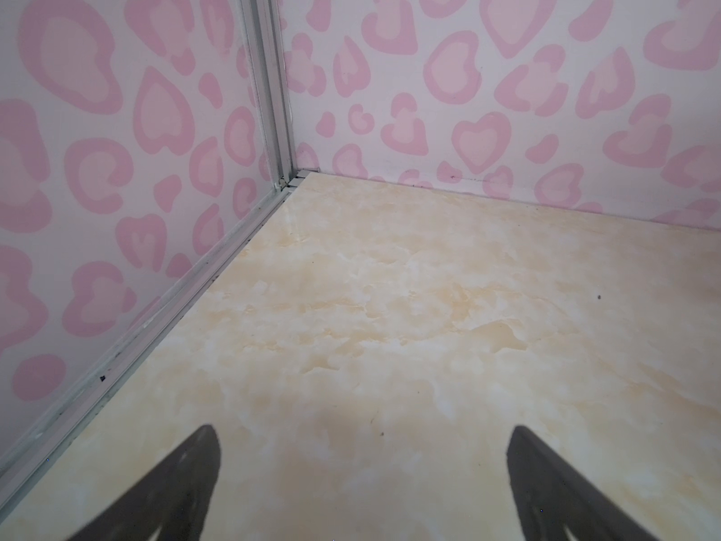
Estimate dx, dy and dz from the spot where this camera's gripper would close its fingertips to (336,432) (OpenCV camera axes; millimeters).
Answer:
(-14, 47, 102)

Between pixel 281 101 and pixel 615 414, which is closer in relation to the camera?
pixel 615 414

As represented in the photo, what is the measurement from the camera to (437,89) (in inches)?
15.20

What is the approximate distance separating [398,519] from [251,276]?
223 mm

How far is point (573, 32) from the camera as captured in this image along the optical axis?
12.62 inches

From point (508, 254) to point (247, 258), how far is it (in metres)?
0.278

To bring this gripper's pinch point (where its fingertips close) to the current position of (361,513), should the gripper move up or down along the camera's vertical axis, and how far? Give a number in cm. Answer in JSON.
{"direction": "down", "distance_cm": 7.4}

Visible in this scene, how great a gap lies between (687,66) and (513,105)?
160 millimetres

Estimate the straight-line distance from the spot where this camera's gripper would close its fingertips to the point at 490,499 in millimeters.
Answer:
127

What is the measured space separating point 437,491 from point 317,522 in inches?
2.71

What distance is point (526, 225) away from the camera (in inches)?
14.32

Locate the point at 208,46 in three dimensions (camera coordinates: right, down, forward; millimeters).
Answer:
(-169, -232, 335)

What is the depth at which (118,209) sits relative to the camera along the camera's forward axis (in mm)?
278

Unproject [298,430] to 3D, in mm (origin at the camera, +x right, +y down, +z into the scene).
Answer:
(-41, 97, 196)

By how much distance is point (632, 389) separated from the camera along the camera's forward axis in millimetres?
217

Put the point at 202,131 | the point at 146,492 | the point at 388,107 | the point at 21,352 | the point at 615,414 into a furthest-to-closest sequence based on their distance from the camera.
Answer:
the point at 388,107
the point at 202,131
the point at 21,352
the point at 615,414
the point at 146,492

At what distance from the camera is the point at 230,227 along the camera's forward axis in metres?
0.427

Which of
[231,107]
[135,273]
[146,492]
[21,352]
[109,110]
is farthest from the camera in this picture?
[231,107]

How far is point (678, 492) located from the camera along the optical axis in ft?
0.569

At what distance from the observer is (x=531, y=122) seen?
0.378 meters

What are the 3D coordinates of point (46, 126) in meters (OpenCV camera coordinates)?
(-0.228, -0.098, 0.218)

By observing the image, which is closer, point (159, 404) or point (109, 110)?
point (159, 404)

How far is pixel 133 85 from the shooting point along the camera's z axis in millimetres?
270

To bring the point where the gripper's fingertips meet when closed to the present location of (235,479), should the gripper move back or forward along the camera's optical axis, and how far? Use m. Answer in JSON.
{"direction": "forward", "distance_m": 0.083}

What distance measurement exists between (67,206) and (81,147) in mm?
45

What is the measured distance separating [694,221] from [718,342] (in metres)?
0.229

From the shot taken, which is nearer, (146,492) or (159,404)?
(146,492)
